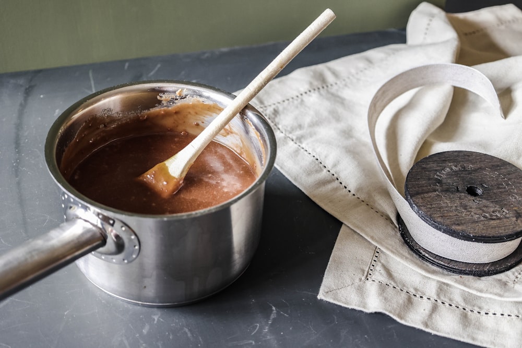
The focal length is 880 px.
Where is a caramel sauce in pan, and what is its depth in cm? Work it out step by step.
Pixel: (149, 152)
Opposite edges: (69, 175), (256, 175)
Apparent size = 256 - 69 = 187 px
Physical size ≈ 15.0 cm
Depth = focal length × physical size / apparent size = 880 × 15.0 / 187 = 70.6 cm
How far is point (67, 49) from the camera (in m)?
0.880
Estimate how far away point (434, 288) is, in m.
0.681
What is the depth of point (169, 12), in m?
0.891
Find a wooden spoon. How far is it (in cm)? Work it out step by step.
Pixel: (188, 154)
Opposite edges: (152, 189), (331, 10)
Apparent size = √((331 - 152)² + (189 - 10)²) = 253 px
Physical size ≈ 19.6 cm
Depth = focal length × physical size / apparent size = 880 × 19.6 / 253 = 68.2 cm
